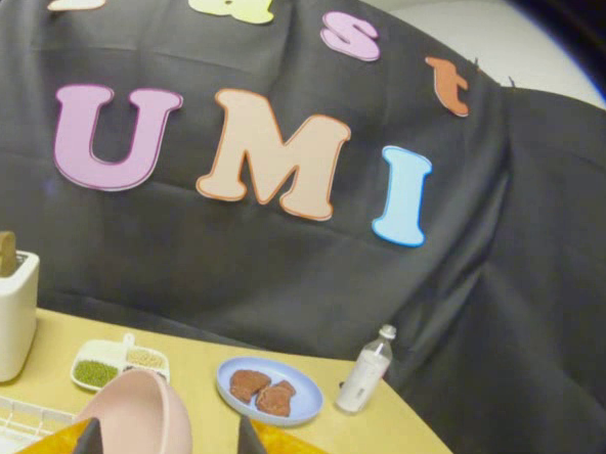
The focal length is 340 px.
pixel of the small bottle - (365, 369)
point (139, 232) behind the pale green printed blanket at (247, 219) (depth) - not visible
